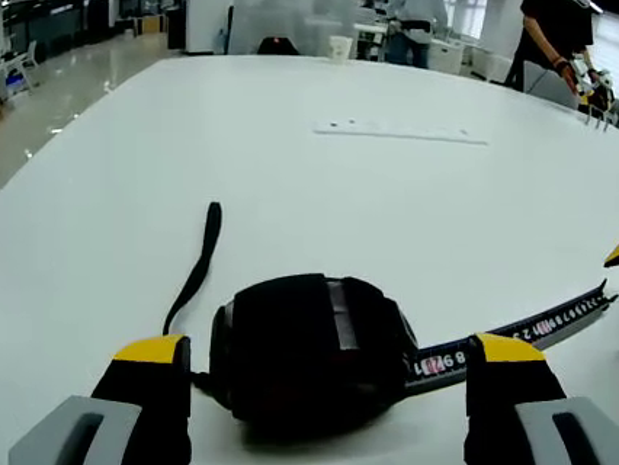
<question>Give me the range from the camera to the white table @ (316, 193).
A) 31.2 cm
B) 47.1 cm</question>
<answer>A</answer>
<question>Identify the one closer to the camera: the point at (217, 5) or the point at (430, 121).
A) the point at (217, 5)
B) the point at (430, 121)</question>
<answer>B</answer>
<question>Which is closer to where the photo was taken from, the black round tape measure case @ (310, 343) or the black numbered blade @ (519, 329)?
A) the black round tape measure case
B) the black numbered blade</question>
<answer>A</answer>
